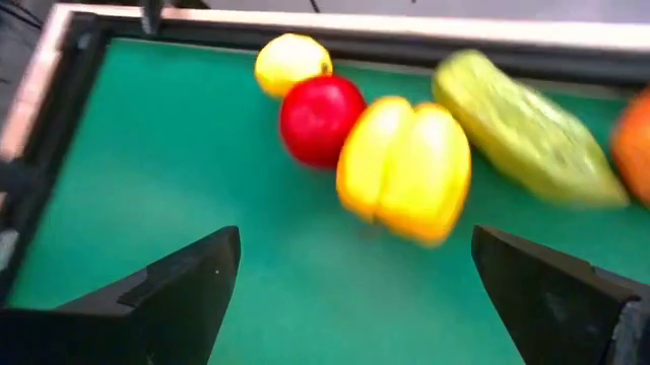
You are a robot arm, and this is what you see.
The yellow pepper near (404, 161) and the red apple near (323, 104) differ in distance from the gripper's fingertips, and the farther object is the red apple.
In image terms, the vertical direction the yellow pepper near (404, 161) must move to reach the small lemon near (295, 60) is up.
Compared with the small lemon near (295, 60), the yellow pepper near (404, 161) sits to the right in the photo.
